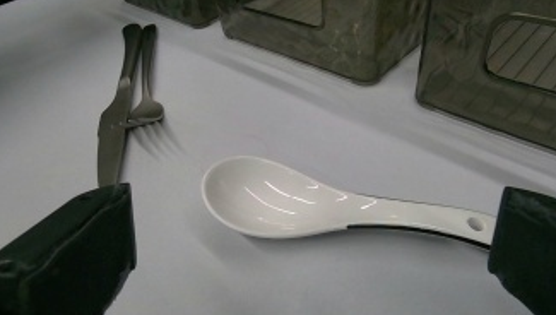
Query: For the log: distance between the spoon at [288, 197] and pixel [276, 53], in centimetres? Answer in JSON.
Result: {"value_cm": 14.4}
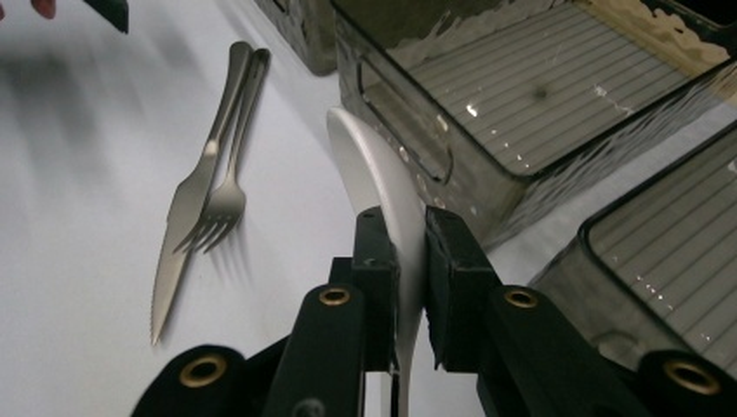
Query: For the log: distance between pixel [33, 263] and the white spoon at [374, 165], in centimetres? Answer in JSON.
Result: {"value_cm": 22.1}
